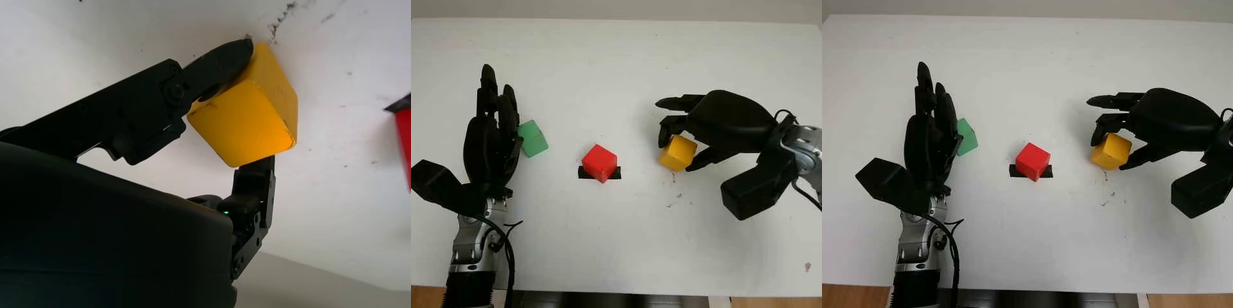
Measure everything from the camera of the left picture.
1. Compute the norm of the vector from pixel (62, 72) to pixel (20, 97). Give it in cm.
9.9 cm
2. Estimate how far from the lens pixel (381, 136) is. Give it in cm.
21.6 cm
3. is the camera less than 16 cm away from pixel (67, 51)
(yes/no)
No
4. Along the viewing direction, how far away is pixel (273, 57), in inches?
6.1 in
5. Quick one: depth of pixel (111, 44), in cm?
19.4 cm
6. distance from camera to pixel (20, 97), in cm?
29.1 cm
